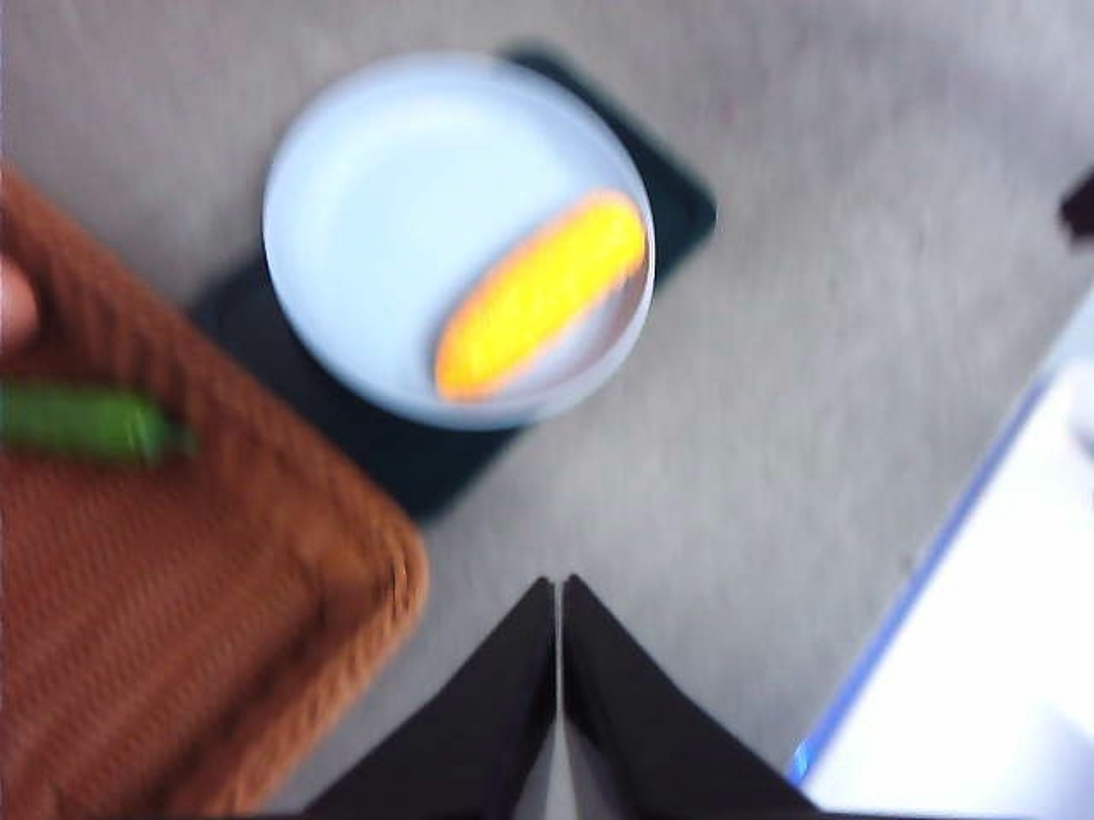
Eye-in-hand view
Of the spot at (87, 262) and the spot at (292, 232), the spot at (292, 232) is lower.
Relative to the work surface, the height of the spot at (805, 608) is 0.0 cm.
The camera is 39.0 cm above the work surface.
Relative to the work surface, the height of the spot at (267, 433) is 6.4 cm.
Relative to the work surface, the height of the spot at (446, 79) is 1.8 cm.
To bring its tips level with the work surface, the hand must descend 26.6 cm.
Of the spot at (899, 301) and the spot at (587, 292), the spot at (587, 292) is higher.
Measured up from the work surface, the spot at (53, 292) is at 3.7 cm.
